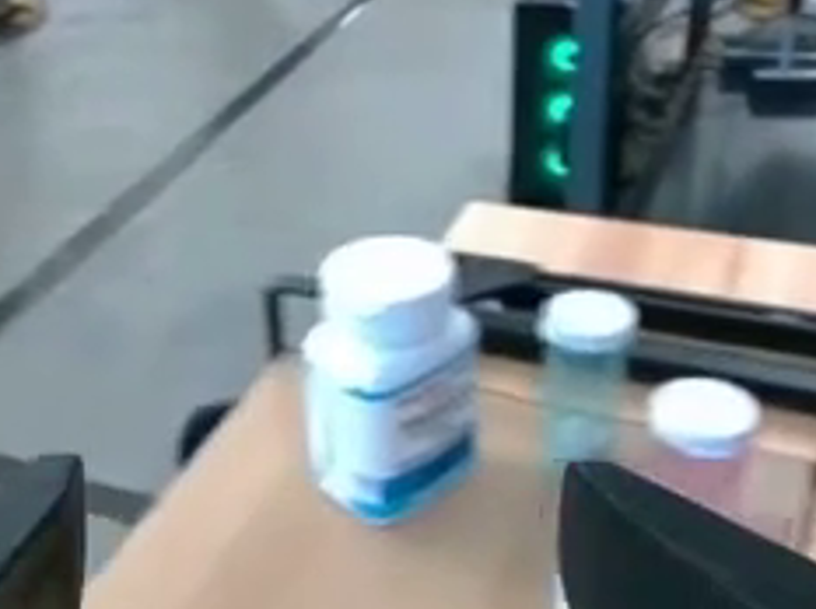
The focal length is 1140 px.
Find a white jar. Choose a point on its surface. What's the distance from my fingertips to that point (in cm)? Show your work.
Where the fingertips would meet: pixel (347, 516), depth ≈ 11.0 cm
White jar: pixel (393, 337), depth ≈ 34.5 cm
Forward = object depth - fingertip depth = 34.5 - 11.0 = 23.5 cm
Right of the fingertips ≈ 3.6 cm
Down from the fingertips ≈ -1.3 cm
Straight-line distance = √(forward² + right² + down²) = √(23.5² + 3.6² + (-1.3)²) = 23.8 cm
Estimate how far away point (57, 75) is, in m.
3.46
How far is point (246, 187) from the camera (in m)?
2.69
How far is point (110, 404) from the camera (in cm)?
205.7
